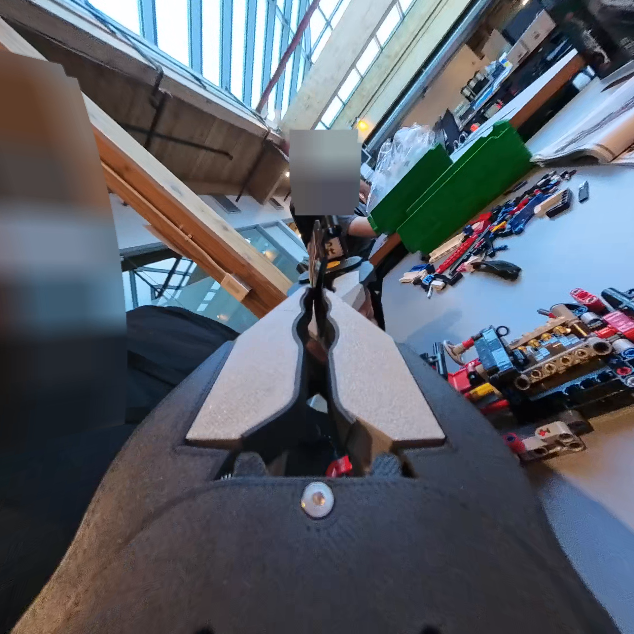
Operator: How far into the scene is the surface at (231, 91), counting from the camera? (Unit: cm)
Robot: 462.0 cm
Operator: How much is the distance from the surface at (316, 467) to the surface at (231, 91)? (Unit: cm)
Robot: 612.9 cm
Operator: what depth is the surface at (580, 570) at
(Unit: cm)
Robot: 11.7 cm
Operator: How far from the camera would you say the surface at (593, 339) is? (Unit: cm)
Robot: 14.6 cm
